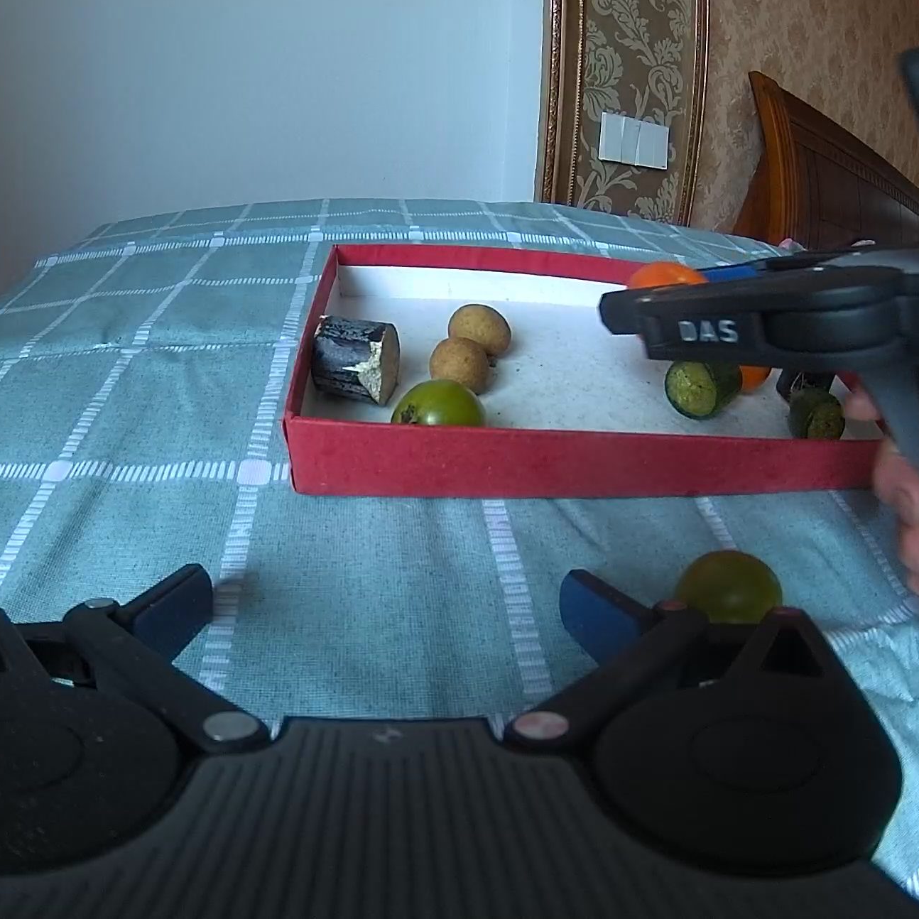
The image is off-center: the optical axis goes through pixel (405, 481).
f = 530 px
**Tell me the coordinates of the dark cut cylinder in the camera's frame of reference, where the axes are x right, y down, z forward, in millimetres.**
(-12, -34, 209)

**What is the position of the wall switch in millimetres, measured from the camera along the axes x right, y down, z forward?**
(444, -544, 764)

